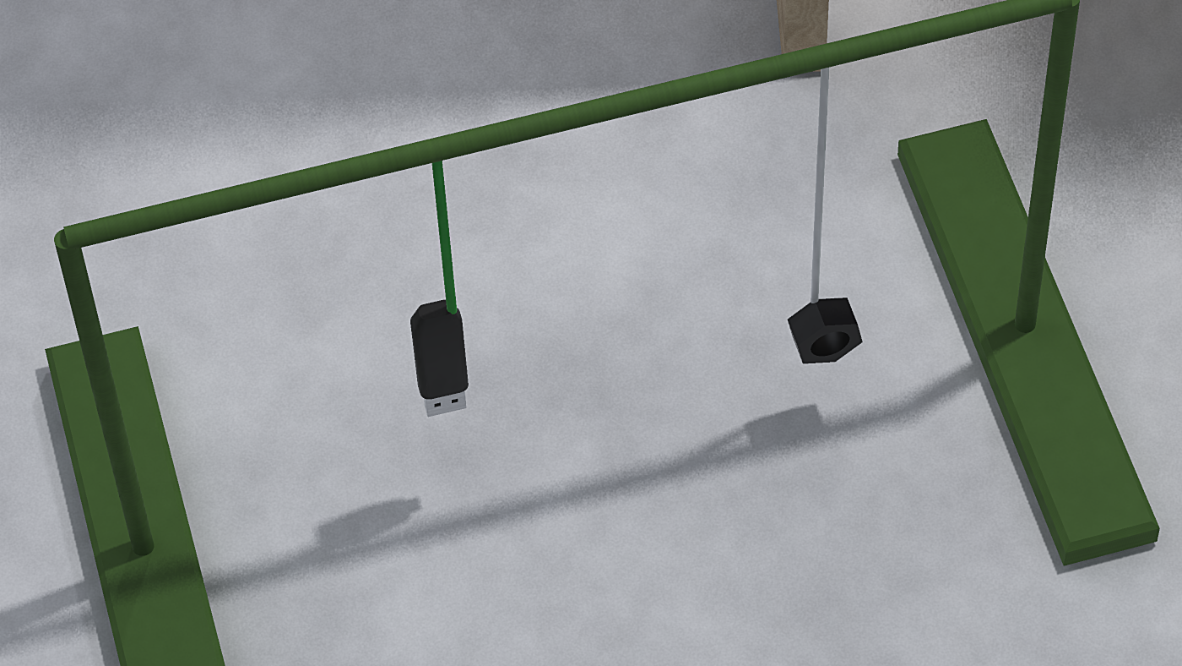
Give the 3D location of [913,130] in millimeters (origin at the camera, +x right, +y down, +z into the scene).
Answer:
(106, -66, 1221)

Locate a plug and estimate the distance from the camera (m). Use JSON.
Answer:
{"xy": [440, 357], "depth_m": 1.083}

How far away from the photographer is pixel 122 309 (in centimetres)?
119.0

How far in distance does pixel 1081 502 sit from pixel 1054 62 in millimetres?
151

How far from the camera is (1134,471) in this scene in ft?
3.727

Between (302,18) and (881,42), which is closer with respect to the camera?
(881,42)

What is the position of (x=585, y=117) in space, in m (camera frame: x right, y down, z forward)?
(-0.001, -0.058, 1.007)

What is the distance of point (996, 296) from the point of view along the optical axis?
3.840 feet

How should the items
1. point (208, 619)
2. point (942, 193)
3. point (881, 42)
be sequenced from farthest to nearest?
point (942, 193)
point (208, 619)
point (881, 42)

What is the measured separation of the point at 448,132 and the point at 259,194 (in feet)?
0.773

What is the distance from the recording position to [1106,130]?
1.219 meters

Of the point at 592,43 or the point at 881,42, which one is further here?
the point at 592,43

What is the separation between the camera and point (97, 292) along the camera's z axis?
119.4 centimetres

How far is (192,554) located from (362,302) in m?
0.109

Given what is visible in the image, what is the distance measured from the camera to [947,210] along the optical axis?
1.189 metres

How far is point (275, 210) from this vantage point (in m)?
1.210

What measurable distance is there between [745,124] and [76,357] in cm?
23.2

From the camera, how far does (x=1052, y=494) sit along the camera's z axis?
1.130 m
